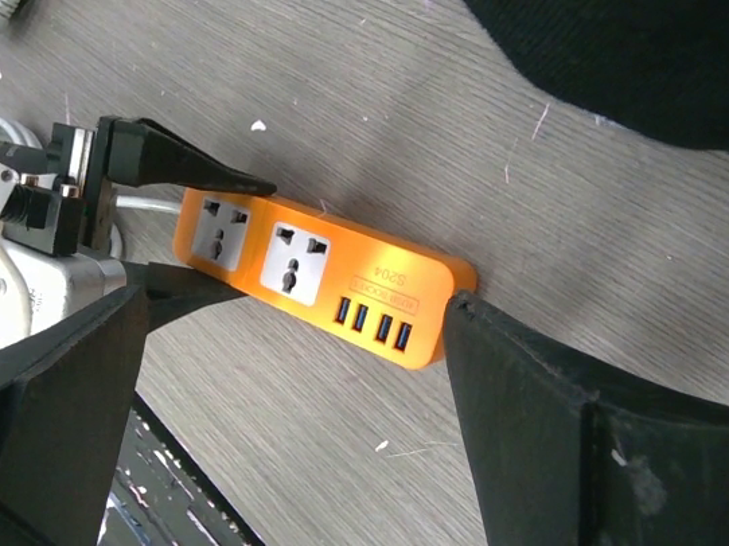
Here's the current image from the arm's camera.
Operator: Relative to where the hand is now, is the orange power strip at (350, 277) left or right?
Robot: right
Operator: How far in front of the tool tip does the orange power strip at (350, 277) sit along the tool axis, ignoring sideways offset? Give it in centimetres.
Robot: 7.2 centimeters
